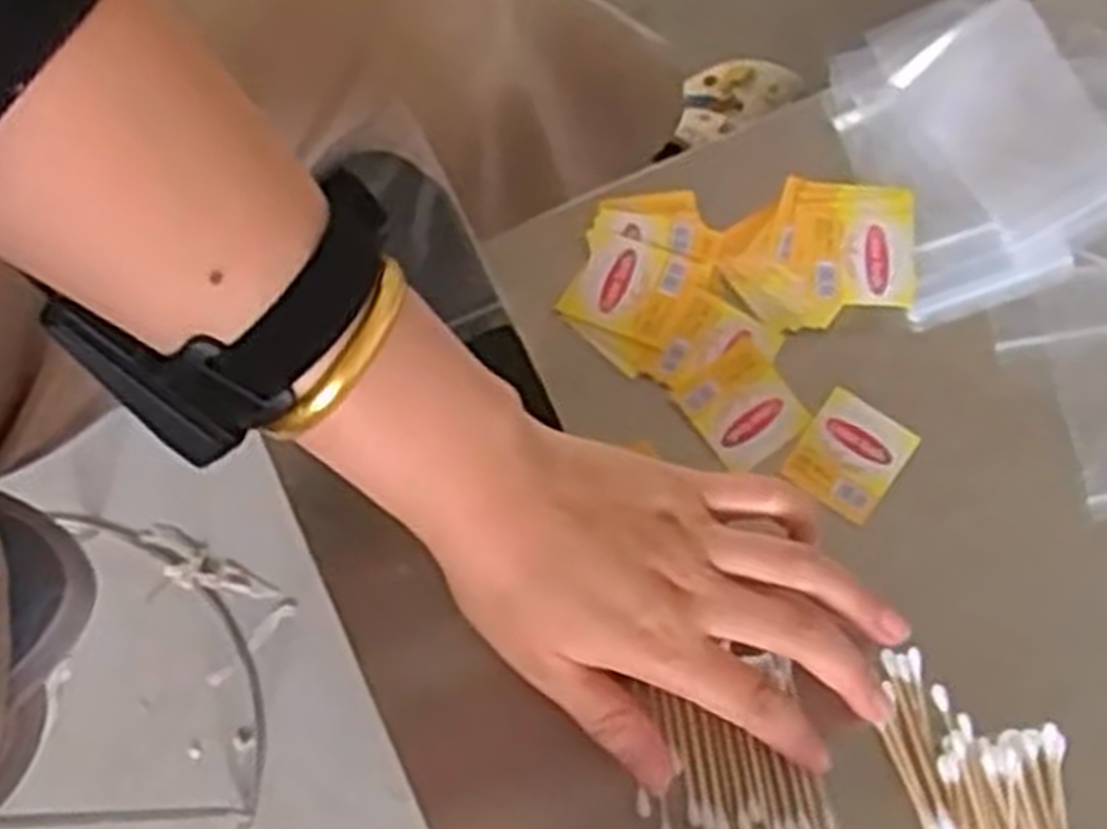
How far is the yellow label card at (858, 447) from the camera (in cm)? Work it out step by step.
Edge pixels: (882, 411), (820, 504)
Physical size ~ 4.4 cm
Size in pixels = sqrt((882 - 820)**2 + (504 - 411)**2) = 112 px
Focal length ~ 1260 px
Depth = focal length * physical size / size in pixels = 1260 * 4.4 / 112 = 49.5 cm
